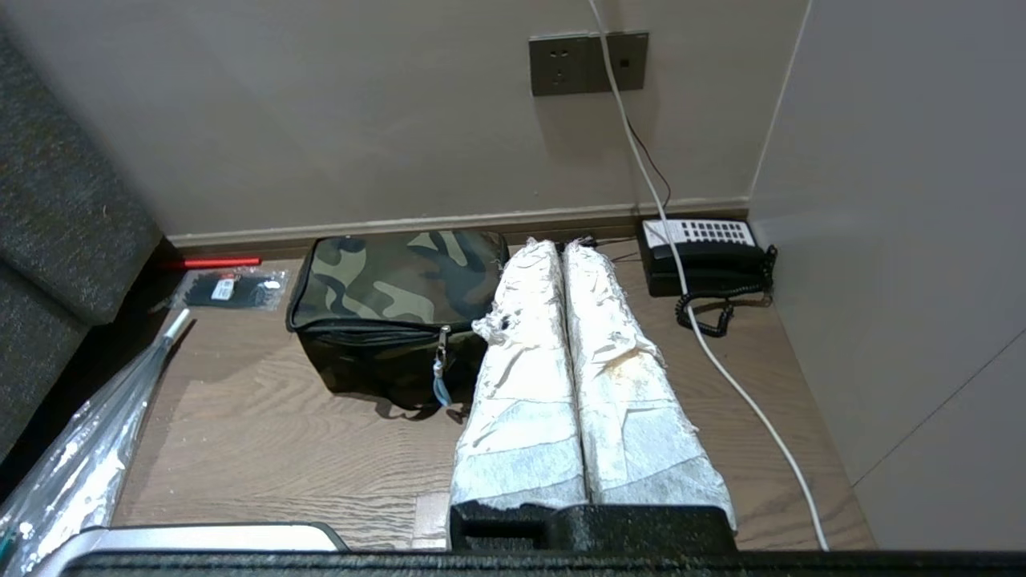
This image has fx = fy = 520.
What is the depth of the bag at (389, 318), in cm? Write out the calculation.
Real size ≈ 25.8 cm
Endpoints: (371, 394), (410, 233)
Apparent size = √((410 − 371)² + (394 − 233)²) = 166 px
Distance = focal length × real size ÷ apparent size = 520 × 25.8 ÷ 166 = 80.8 cm
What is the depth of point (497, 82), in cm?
79.4
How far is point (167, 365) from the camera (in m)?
0.924
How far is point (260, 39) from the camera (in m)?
0.742
